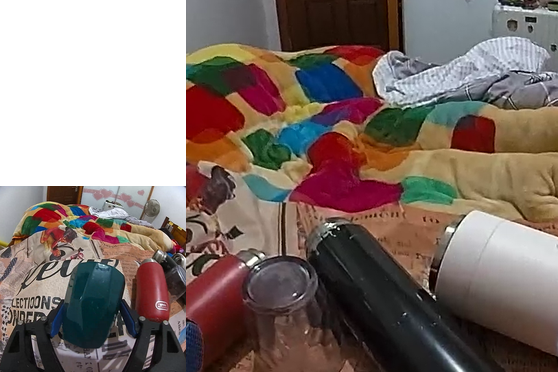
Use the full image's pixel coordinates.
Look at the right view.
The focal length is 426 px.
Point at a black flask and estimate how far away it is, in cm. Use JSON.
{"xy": [407, 327], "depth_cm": 25.5}
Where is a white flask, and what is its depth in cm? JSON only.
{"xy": [527, 276], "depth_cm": 26.3}
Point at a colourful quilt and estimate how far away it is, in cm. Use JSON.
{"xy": [390, 142], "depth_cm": 77.1}
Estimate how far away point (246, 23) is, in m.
2.412
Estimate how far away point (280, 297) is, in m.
0.260
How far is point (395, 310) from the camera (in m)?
0.267
